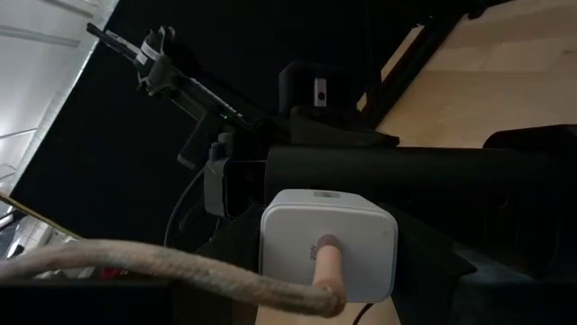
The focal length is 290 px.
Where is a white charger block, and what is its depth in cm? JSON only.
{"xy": [307, 213], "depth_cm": 8.2}
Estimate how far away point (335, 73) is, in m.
0.218
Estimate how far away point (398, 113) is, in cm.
46.9
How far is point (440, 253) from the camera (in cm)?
6.7
